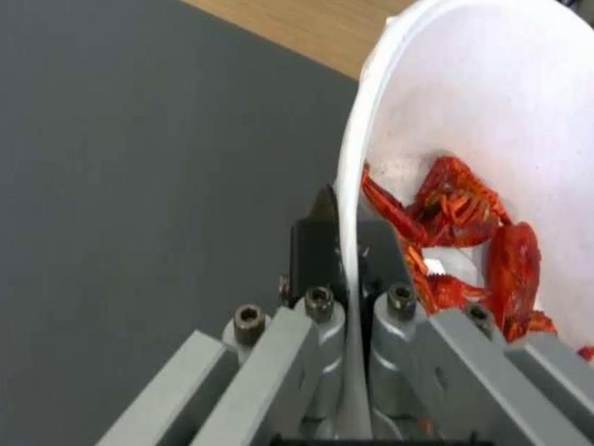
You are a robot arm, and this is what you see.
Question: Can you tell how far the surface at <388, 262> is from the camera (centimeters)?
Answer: It's 11.6 cm away.

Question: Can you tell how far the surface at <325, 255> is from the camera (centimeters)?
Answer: It's 11.7 cm away.

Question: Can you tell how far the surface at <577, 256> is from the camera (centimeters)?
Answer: It's 21.1 cm away.

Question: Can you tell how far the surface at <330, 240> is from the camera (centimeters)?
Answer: It's 12.1 cm away.

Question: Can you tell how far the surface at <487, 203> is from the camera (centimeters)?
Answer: It's 21.6 cm away.

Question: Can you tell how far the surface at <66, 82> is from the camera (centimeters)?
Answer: It's 29.7 cm away.

